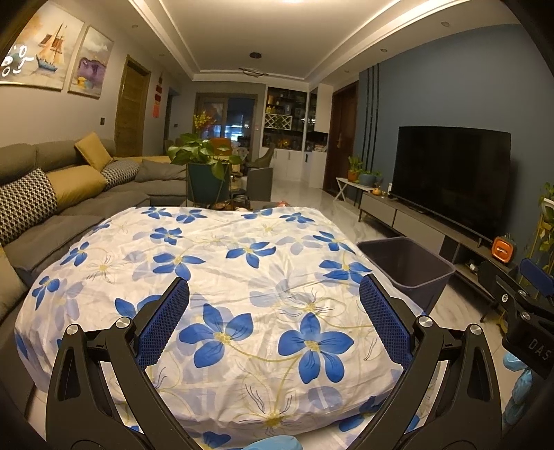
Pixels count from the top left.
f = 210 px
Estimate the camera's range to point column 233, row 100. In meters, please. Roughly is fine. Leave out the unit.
4.5
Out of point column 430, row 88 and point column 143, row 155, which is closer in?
point column 430, row 88
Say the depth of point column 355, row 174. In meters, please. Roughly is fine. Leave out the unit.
2.8
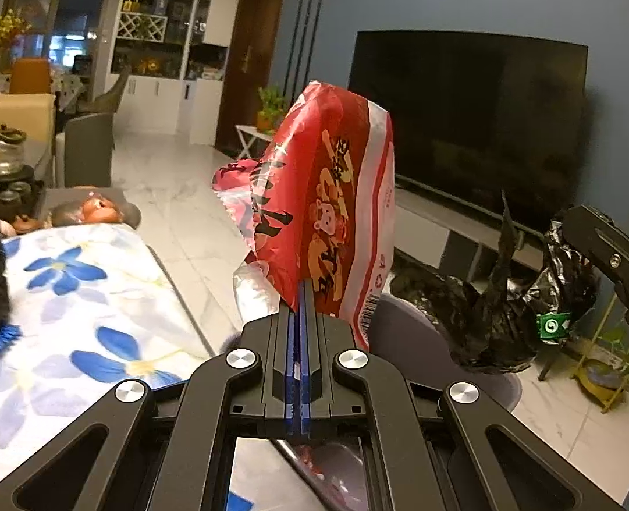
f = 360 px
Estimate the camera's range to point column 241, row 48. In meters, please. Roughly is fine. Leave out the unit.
3.5
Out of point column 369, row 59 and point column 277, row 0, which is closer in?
point column 369, row 59
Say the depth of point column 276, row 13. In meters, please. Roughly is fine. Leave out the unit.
2.9
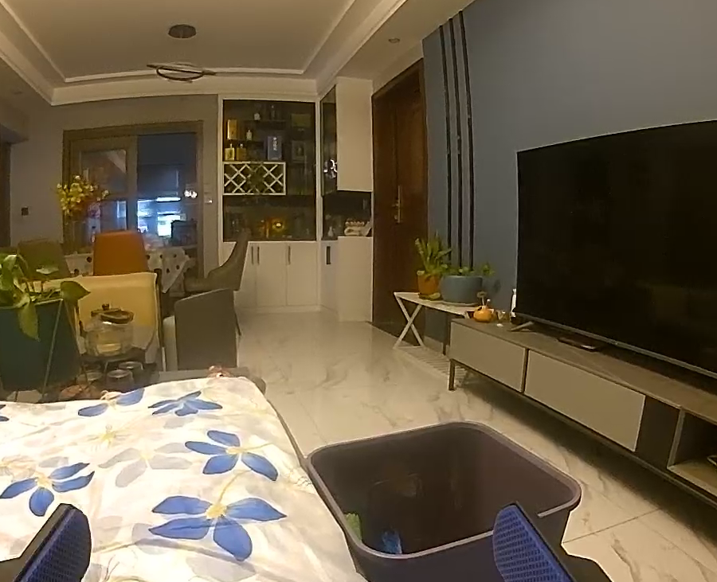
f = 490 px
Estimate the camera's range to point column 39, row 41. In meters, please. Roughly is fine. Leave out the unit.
3.1
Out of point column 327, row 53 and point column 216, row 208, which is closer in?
point column 327, row 53
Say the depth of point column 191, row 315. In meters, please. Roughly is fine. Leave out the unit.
2.2
